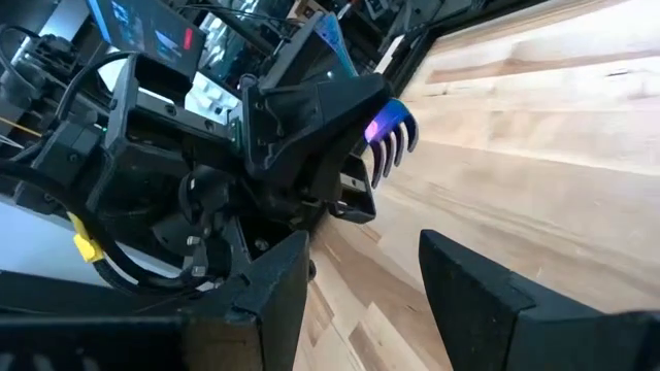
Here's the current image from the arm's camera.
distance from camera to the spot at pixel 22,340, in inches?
approx. 1.4 inches
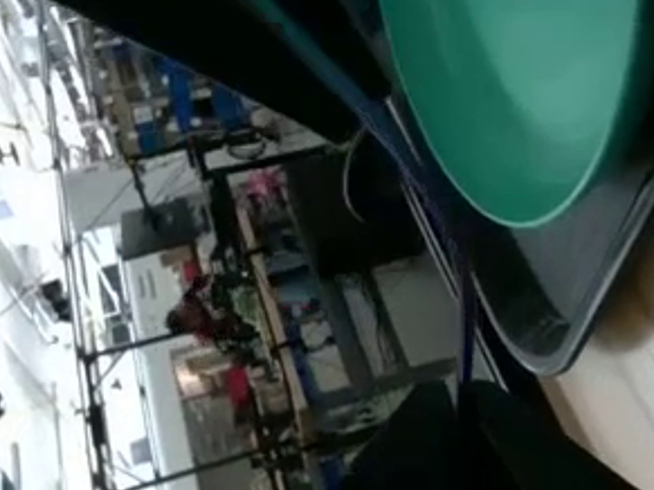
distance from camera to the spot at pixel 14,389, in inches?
approx. 161.4 inches
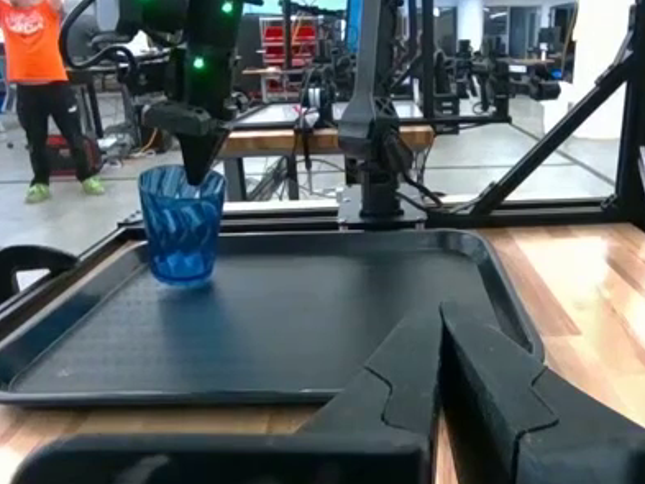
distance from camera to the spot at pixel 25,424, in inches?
approx. 16.4 inches
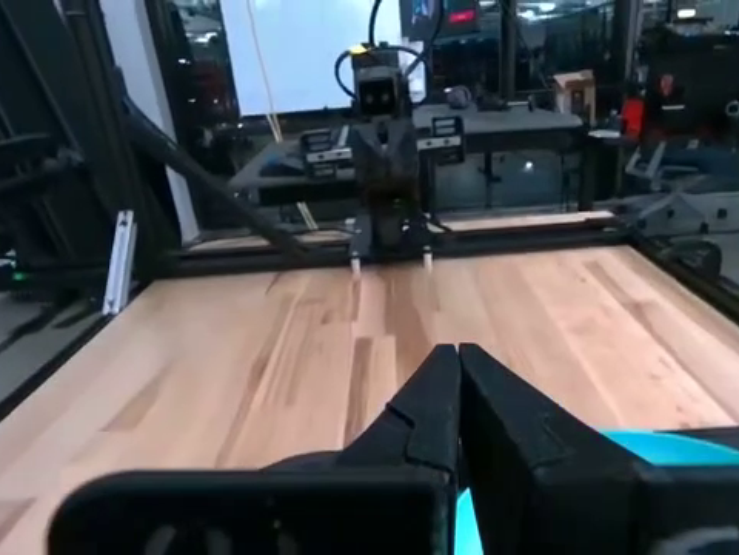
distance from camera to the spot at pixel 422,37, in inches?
approx. 51.2 inches
